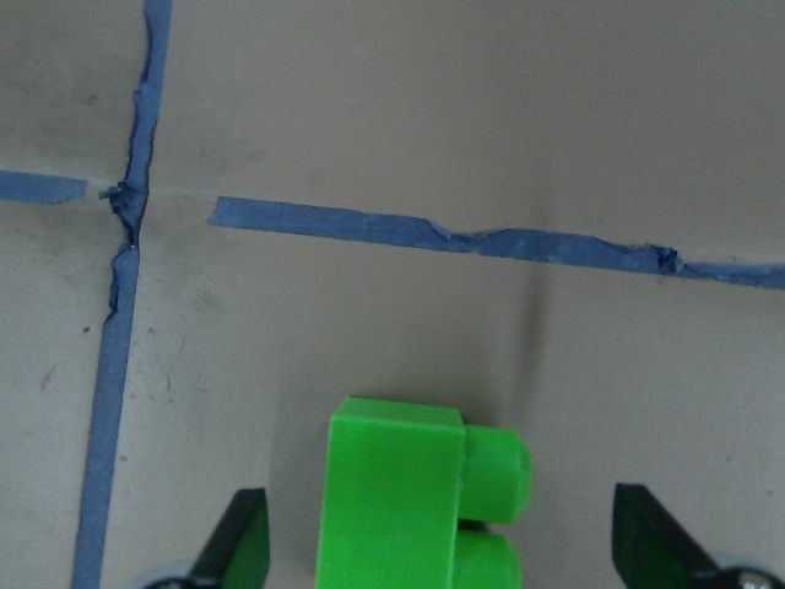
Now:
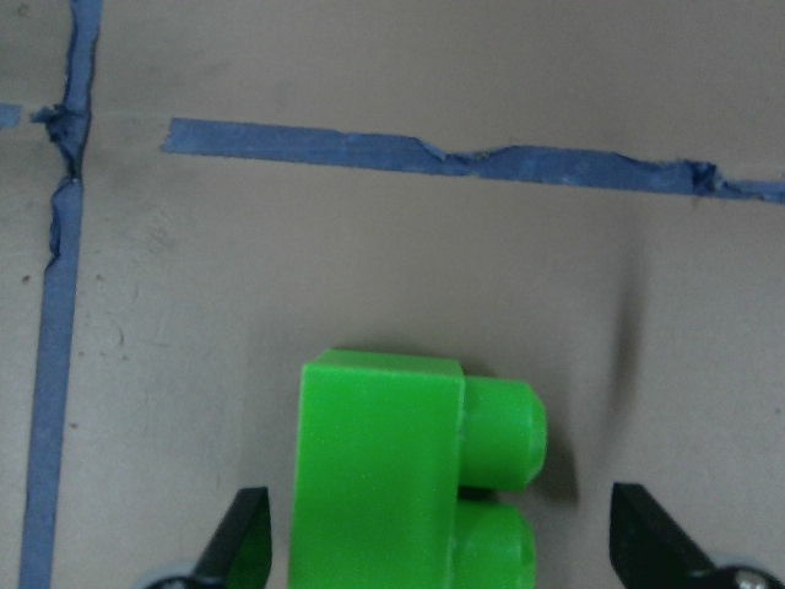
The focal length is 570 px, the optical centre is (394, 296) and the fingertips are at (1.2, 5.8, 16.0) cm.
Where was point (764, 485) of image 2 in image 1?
[717, 522]
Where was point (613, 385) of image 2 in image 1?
[590, 434]
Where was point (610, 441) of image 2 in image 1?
[586, 482]
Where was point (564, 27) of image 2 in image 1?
[553, 130]
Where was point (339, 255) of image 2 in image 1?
[358, 317]
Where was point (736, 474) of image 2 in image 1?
[693, 511]
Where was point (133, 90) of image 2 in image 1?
[185, 171]
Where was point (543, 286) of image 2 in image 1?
[531, 348]
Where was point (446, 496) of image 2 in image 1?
[448, 527]
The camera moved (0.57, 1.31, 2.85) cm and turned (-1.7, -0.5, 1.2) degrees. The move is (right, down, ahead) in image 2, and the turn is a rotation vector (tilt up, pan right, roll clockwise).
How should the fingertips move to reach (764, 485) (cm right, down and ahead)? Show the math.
In image 1: (717, 522)
Lens distortion: small
Corrected for the turn = (717, 522) rotated by (1.7, 0.5, -1.2) degrees = (724, 497)
Disparity in x = 724 − 764 = -40 px
Pixels from centre = 724 − 394 = 330 px
Depth = (focal length × move right − pixels from centre × move ahead) / disparity = (570 × 0.57 − 330 × 2.85) / (-40) = (324.9 − 940.5) / (-40) = -615.6 / (-40) = 15.4 cm
Right of the camera = (x − centre x) × depth / focal length = (764 − 394) × 15.4 / 570 = 10.0 cm
Down from the camera = (y − centre y) × depth / focal length = (485 − 296) × 15.4 / 570 = 5.1 cm
Offset = (right, down, depth) − fingertips = (10.0, 5.1, 15.4) − (1.2, 5.8, 16.0) = (8.8, -0.7, -0.6) cm
Is that point where the fingertips would close? no
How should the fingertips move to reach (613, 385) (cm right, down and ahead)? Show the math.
In image 1: (590, 434)
Lens distortion: small
Corrected for the turn = (590, 434) rotated by (1.7, 0.5, -1.2) degrees = (597, 412)
Disparity in y = 412 − 385 = 27 px
Pixels from centre = 412 − 296 = 116 px
Depth = (focal length × move down − pixels from centre × move ahead) / disparity = (570 × 1.31 − 116 × 2.85) / 27 = (746.7 − 330.6) / 27 = 416.1 / 27 = 15.4 cm
Right of the camera = (x − centre x) × depth / focal length = (613 − 394) × 15.4 / 570 = 5.9 cm
Down from the camera = (y − centre y) × depth / focal length = (385 − 296) × 15.4 / 570 = 2.4 cm
Offset = (right, down, depth) − fingertips = (5.9, 2.4, 15.4) − (1.2, 5.8, 16.0) = (4.7, -3.4, -0.6) cm
Is that point where the fingertips would close? no
